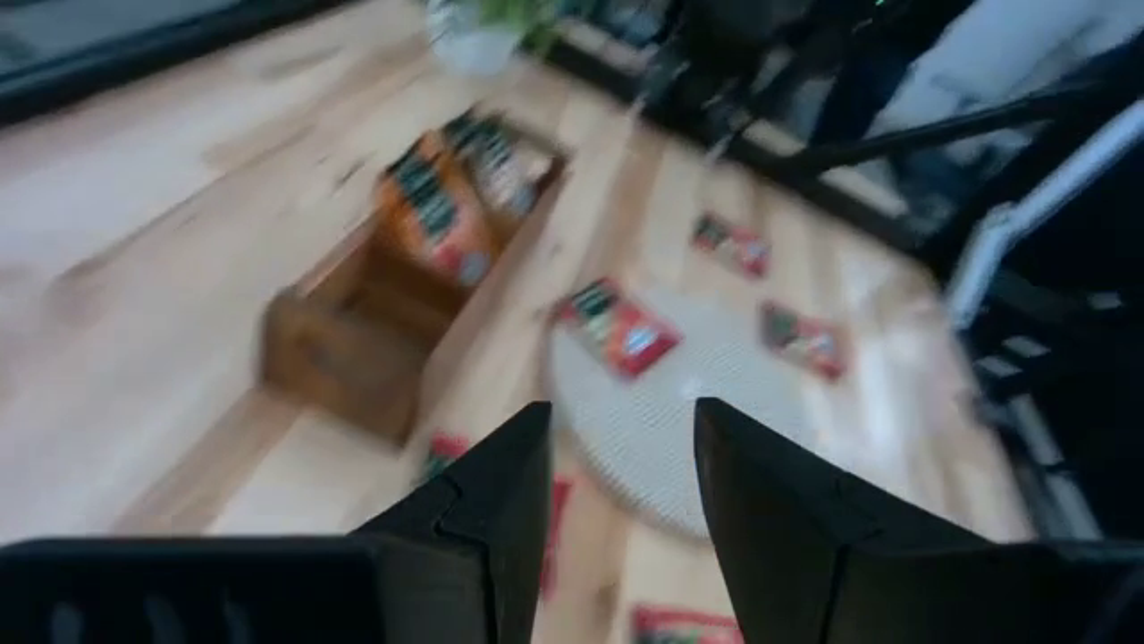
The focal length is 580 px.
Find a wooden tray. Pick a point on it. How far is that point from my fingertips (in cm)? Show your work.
Where the fingertips would meet: at (629, 431), depth: about 11.0 cm
Wooden tray: at (360, 372), depth: about 25.2 cm
Ahead = object depth - fingertip depth = 25.2 - 11.0 = 14.2 cm
Right of the fingertips: about -10.4 cm
Down from the fingertips: about 0.0 cm
Total distance = sqrt(ahead^2 + right^2 + down^2) = sqrt(14.2^2 + (-10.4)^2 + 0.0^2) = 17.6 cm
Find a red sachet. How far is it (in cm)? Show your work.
Position in the image: (630, 338)
Edge pixels: (576, 294), (655, 360)
Span in pixels = sqrt((655 - 576)^2 + (360 - 294)^2) = 103 px
Real span: about 7.0 cm
Depth = focal length * real span / span in pixels = 580 * 7.0 / 103 = 39.4 cm
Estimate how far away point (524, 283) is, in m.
0.403
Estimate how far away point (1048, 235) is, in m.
0.694
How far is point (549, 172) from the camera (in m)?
0.422
